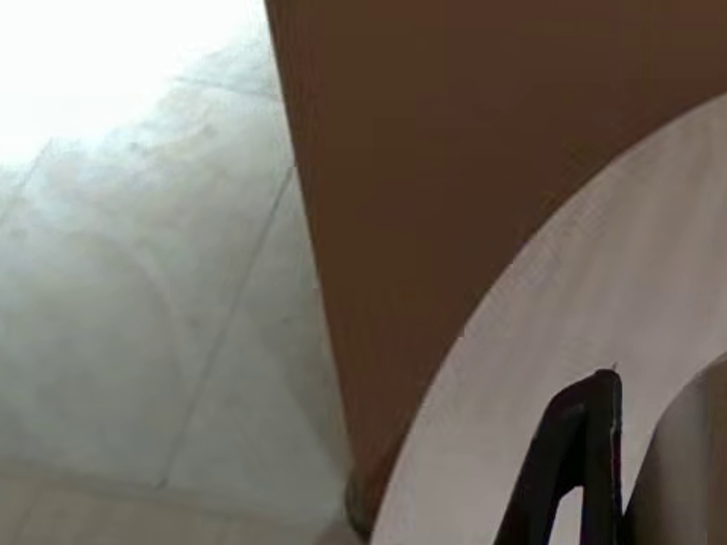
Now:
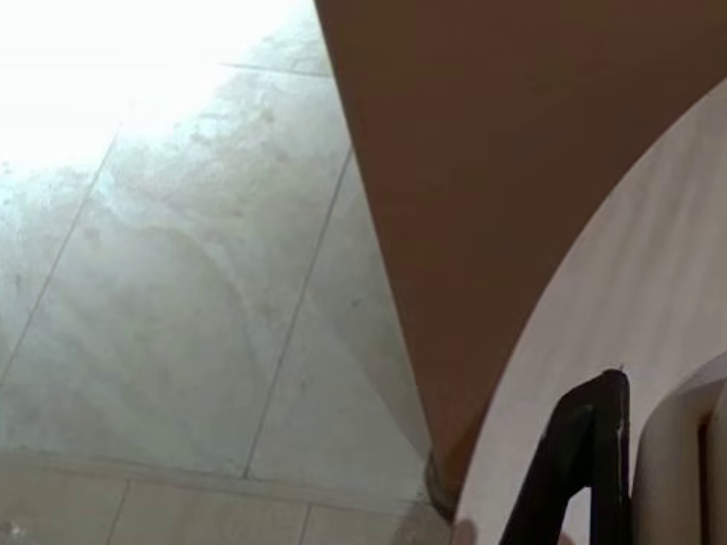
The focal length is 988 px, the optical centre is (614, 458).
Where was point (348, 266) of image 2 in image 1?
[280, 284]
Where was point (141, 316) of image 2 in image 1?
[65, 319]
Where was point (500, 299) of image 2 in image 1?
[430, 325]
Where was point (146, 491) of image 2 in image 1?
[57, 495]
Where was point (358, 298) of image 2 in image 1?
[289, 316]
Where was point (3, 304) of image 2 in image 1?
out of view
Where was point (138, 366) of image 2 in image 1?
[58, 369]
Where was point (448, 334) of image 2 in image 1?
[377, 356]
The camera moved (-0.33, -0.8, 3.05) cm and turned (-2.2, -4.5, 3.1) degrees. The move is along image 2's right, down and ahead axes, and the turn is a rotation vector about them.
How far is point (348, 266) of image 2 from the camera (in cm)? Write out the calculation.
Match in image 1: (280, 284)
Lens distortion: small
Corrected for the turn = (280, 284) rotated by (2.2, 4.5, -3.1) degrees = (353, 265)
Shift in x = 353 − 348 = 5 px, too small to triangulate
Depth ≈ 125.3 cm
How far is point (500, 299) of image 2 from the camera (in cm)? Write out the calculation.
Match in image 1: (430, 325)
Lens distortion: small
Corrected for the turn = (430, 325) rotated by (2.2, 4.5, -3.1) degrees = (501, 296)
Shift in y = 296 − 299 = -3 px, too small to triangulate
Depth ≈ 71.9 cm
